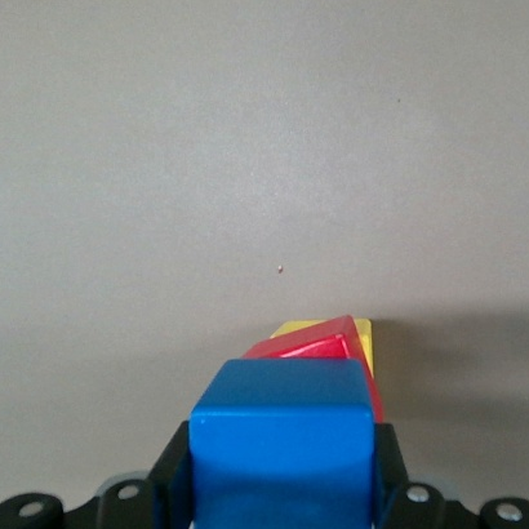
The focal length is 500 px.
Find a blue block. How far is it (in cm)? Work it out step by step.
Pixel: (281, 431)
Opposite edges: (192, 465), (372, 465)
Apparent size = 372 − 192 = 180 px
Actual size ≈ 4.7 cm
Depth = focal length × actual size / apparent size = 500 × 4.7 / 180 = 13.1 cm
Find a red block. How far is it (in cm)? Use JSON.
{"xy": [333, 338], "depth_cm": 18.0}
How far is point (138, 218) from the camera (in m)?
0.293
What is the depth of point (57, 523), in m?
0.106
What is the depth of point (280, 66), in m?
0.279
